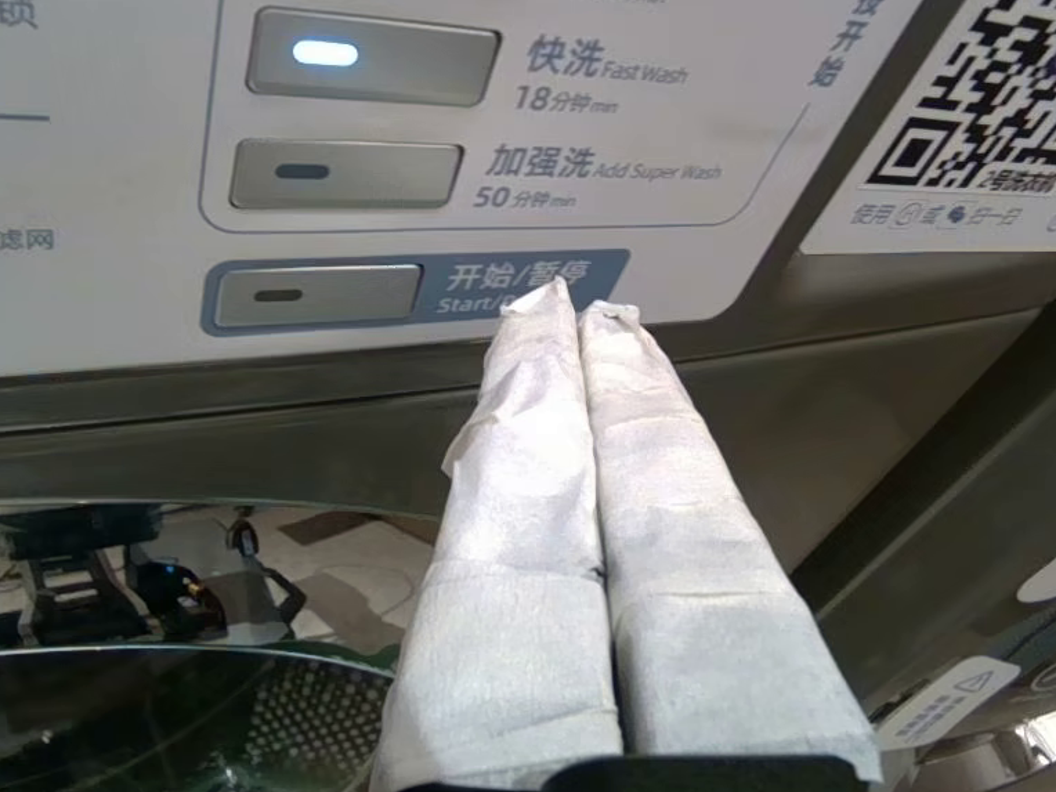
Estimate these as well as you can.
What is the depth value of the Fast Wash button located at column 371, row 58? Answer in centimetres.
9.9
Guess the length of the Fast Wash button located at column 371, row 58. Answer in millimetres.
28
